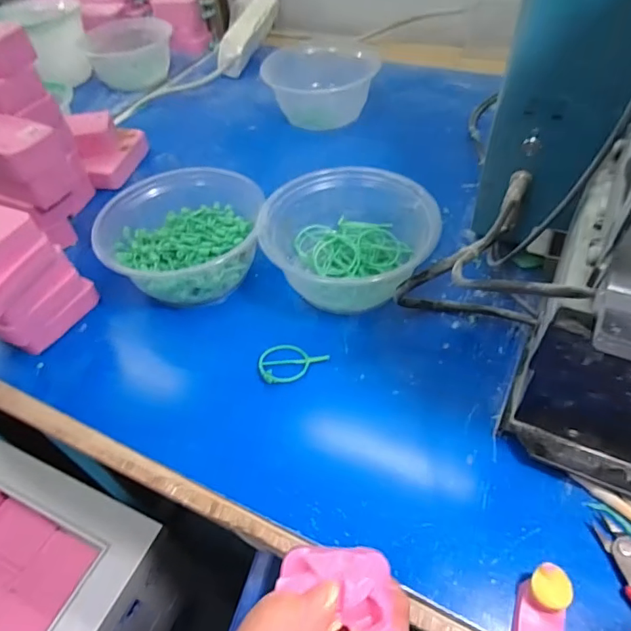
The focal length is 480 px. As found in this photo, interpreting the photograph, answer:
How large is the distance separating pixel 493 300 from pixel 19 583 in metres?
0.489

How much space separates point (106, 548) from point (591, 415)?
40.2 centimetres

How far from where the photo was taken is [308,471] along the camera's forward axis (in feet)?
0.986

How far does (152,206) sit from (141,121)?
0.272 metres

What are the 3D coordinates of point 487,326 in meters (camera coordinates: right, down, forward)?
(0.129, 0.009, 0.362)

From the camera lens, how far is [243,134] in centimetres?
58.3

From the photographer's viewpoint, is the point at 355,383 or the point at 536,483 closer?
the point at 536,483

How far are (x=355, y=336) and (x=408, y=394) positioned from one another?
6.3 centimetres

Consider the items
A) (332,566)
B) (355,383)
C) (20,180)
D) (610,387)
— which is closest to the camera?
(332,566)

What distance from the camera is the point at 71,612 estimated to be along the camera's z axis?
39.6 centimetres

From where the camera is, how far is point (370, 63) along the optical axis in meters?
0.555

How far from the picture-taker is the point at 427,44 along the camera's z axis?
663 millimetres

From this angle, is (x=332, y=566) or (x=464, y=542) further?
(x=464, y=542)

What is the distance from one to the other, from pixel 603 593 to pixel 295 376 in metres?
0.213

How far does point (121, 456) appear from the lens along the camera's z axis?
1.038ft

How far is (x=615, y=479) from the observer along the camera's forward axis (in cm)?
26.9

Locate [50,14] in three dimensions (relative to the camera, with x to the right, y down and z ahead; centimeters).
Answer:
(-39.2, -44.6, 71.4)

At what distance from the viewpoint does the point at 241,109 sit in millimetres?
615

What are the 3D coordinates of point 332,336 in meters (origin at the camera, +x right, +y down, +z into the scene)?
(0.013, 0.016, 0.370)

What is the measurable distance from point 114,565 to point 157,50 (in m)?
0.663

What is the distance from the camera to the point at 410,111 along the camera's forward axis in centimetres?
59.7

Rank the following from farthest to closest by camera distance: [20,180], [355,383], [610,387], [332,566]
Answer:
[20,180] → [355,383] → [610,387] → [332,566]

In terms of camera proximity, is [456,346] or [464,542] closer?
[464,542]
